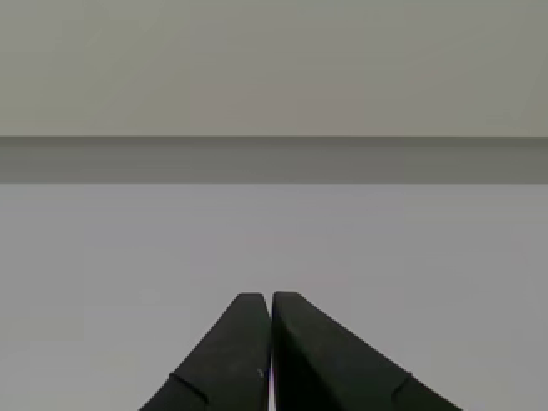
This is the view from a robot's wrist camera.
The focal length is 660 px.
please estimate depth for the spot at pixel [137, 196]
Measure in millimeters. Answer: Roughly 523mm.
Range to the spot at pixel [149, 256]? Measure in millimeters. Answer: Roughly 539mm.
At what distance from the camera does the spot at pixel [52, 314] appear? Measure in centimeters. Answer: Roughly 54.1cm.
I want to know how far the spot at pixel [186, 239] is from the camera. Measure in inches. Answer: Roughly 21.2in.
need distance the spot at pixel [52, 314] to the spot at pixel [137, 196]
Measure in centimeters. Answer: Roughly 12.9cm.
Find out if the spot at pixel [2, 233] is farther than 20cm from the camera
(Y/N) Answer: Y.
